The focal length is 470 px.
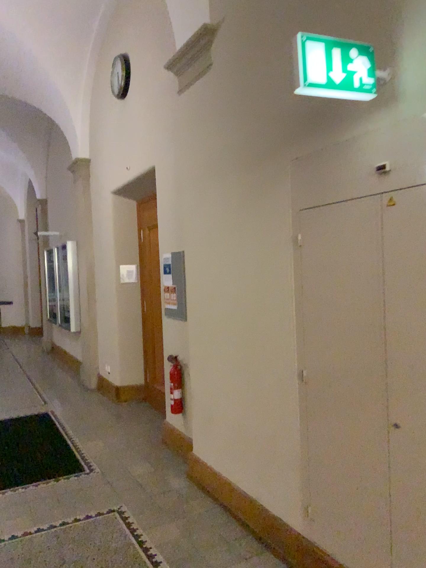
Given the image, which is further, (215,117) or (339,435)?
(215,117)

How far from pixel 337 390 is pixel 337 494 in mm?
511

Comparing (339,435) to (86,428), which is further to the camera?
(86,428)

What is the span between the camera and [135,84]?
16.0ft

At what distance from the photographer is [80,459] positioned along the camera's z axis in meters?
4.03

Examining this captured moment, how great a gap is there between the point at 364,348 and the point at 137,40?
4.07 m

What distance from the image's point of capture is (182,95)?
362cm

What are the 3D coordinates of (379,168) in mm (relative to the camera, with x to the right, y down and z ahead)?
(693, -452, 1951)

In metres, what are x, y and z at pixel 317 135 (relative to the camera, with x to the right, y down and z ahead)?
(0.51, -0.69, 2.29)

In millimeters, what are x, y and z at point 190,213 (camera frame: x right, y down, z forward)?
(-163, -497, 3613)

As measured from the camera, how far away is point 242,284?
2.98 meters

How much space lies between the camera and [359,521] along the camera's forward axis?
2.15 m

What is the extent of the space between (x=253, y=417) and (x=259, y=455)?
0.22m

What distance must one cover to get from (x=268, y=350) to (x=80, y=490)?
188 centimetres

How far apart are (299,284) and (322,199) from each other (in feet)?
1.53

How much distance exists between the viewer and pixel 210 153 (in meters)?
3.27

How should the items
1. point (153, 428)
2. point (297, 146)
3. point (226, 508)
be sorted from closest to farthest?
1. point (297, 146)
2. point (226, 508)
3. point (153, 428)

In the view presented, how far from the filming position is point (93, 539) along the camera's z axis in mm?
2871

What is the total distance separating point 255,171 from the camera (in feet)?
9.13

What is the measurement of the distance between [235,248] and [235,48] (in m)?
1.23

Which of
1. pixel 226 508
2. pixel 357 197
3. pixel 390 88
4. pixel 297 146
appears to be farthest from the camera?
pixel 226 508

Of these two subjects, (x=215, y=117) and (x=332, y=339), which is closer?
(x=332, y=339)

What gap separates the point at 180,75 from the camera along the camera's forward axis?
3.55 meters
